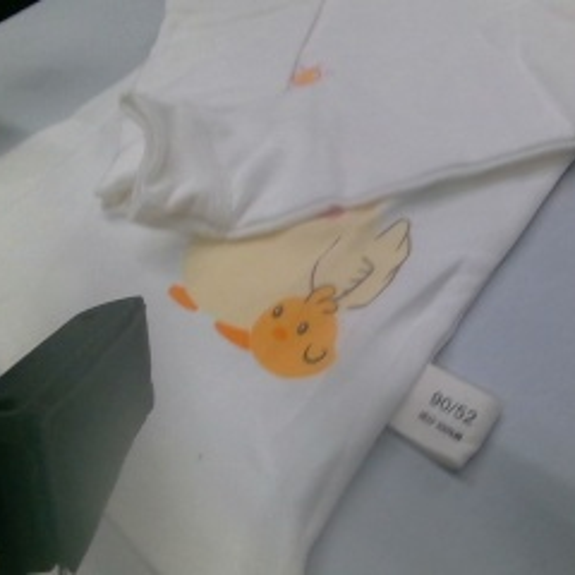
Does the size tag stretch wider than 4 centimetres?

no

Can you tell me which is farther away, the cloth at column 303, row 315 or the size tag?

the cloth

